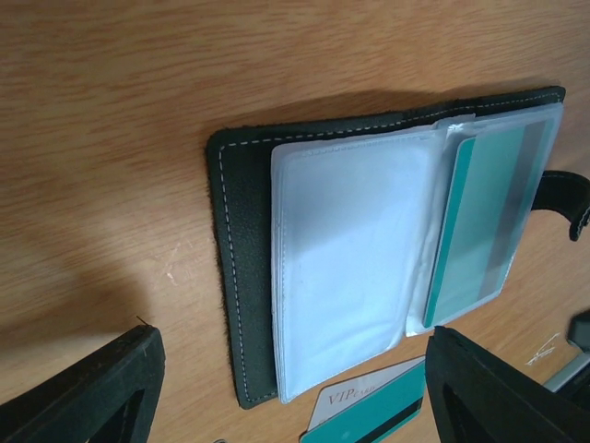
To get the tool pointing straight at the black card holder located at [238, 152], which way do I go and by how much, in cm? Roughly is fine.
The lateral and vertical move bringing the gripper in line with the black card holder is 1cm left and 5cm up.
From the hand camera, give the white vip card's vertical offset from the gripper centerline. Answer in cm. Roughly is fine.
From the hand camera's perspective, the white vip card is offset from the gripper centerline by 8cm down.
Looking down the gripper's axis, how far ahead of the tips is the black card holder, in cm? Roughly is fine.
The black card holder lies ahead of the gripper tips, along the gripper axis, by 2cm.
